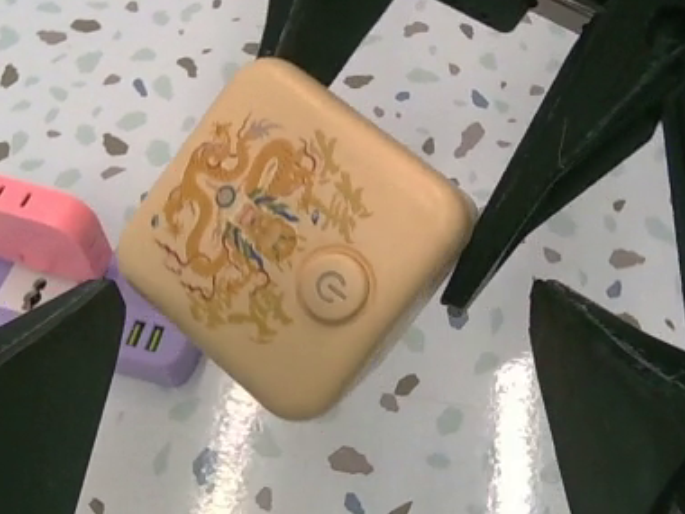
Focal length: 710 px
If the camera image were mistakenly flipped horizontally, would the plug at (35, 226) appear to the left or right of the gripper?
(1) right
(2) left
(1)
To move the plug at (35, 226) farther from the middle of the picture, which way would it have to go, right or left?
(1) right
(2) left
(2)
